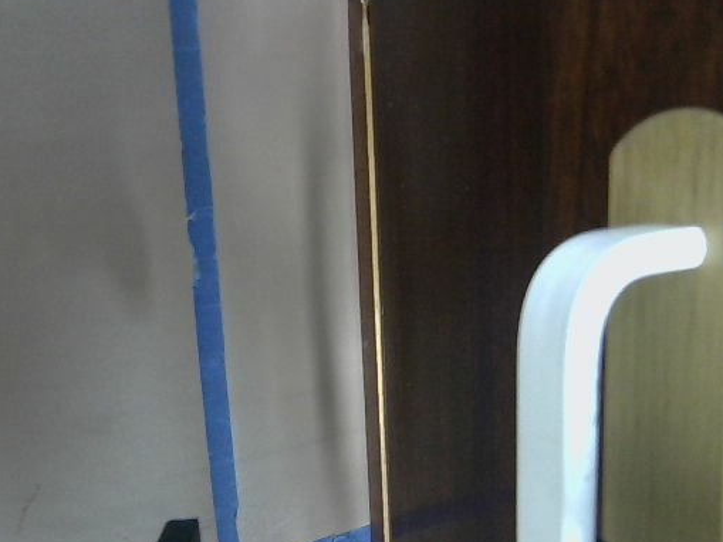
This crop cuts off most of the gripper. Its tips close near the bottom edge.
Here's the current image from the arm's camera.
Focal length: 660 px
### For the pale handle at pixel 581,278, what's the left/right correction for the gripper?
0.037 m to the right

